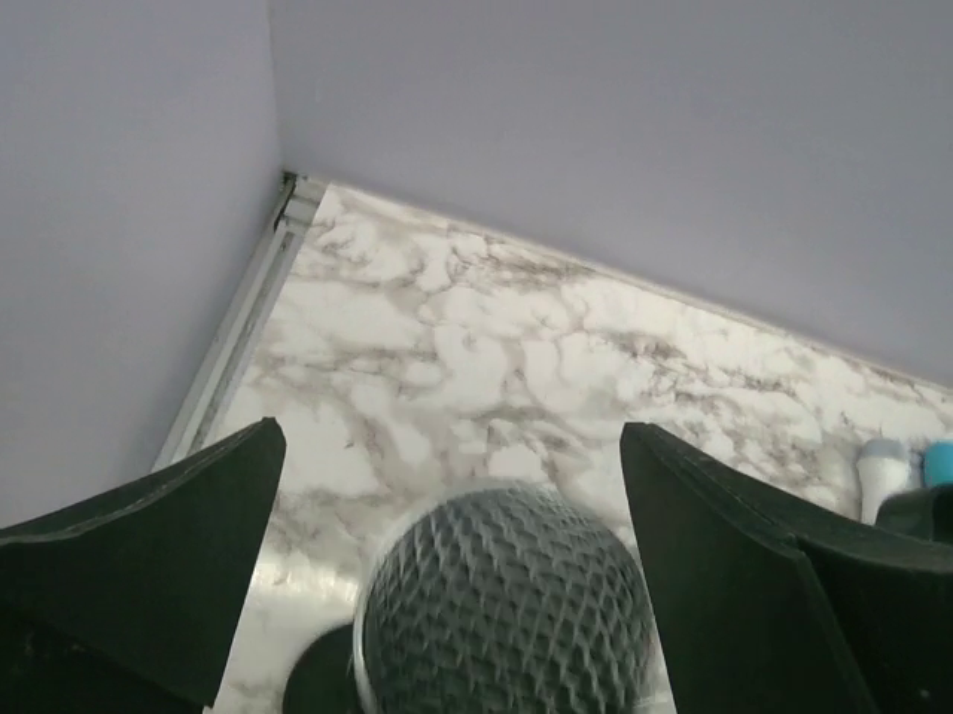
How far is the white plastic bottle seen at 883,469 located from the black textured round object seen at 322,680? 58.9 cm
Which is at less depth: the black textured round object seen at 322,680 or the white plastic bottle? The black textured round object
